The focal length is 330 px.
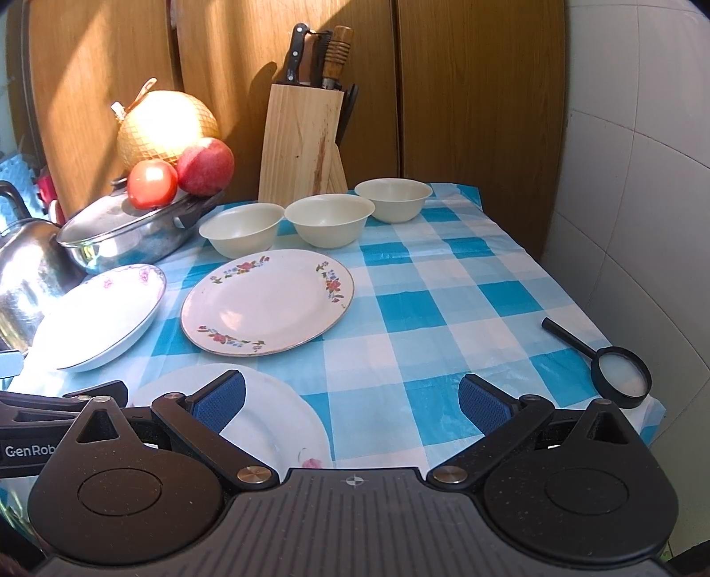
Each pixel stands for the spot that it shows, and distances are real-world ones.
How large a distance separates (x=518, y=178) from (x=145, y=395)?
0.734 metres

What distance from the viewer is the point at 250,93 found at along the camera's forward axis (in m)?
0.467

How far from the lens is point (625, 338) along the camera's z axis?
0.471 meters

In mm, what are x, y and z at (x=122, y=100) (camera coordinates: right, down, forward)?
(-441, -381, 427)

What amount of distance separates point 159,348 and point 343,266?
0.681 feet

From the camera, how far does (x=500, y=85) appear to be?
0.490 meters

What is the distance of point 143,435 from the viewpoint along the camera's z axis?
2.92 inches

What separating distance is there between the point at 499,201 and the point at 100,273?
749 mm

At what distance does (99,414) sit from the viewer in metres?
0.066

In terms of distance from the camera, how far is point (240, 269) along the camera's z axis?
36.8 centimetres

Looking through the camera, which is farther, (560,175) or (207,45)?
(560,175)

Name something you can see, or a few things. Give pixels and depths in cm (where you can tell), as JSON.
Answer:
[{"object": "white scalloped plate", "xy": [270, 417], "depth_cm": 20.6}, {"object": "magnifying glass", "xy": [621, 371]}, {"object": "flat floral plate", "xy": [266, 302], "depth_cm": 32.7}, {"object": "deep pink-flowered plate", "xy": [97, 320], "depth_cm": 31.9}]

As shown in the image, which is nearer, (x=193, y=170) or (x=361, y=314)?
(x=361, y=314)

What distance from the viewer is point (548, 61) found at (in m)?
0.451

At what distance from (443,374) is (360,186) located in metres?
0.349

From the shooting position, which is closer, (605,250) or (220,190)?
(220,190)

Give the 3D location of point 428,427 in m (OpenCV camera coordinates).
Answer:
(0.050, 0.086, 0.211)

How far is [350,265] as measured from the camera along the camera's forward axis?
0.386m
